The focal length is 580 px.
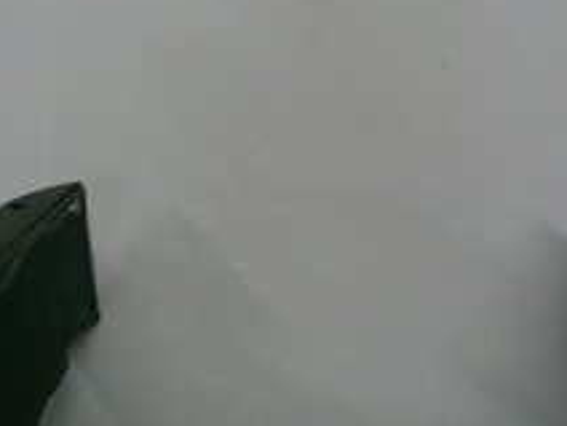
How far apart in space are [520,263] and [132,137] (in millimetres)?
77

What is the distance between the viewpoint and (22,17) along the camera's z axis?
128mm

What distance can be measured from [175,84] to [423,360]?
0.237 ft

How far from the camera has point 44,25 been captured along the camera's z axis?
0.417 ft

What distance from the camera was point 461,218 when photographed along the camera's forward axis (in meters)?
0.107

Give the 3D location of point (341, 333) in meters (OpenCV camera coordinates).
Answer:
(0.010, 0.020, 0.099)

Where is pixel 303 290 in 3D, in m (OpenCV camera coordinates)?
(0.004, 0.013, 0.102)

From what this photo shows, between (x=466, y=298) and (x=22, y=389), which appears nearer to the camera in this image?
(x=22, y=389)

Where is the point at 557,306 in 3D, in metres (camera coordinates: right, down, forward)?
(0.047, 0.016, 0.100)

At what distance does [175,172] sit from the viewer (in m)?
0.112

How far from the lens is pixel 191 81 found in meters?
0.120

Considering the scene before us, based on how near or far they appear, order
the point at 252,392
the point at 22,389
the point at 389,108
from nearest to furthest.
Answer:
the point at 22,389, the point at 252,392, the point at 389,108

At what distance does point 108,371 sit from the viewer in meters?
0.098

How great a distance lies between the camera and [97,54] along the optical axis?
123 mm

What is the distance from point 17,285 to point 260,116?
0.062 m

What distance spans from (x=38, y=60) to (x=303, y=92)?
0.057 metres

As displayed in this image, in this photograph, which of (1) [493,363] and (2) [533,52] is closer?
(1) [493,363]

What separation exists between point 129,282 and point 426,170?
0.058 metres

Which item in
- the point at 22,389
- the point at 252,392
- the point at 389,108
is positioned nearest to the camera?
the point at 22,389

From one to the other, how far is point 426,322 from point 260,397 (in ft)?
0.099

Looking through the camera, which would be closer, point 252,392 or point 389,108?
point 252,392

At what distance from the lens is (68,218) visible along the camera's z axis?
79 mm

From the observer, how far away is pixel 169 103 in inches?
4.65
